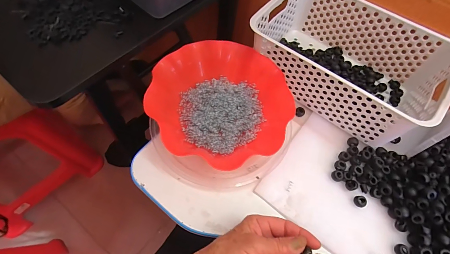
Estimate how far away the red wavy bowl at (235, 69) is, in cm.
40.7
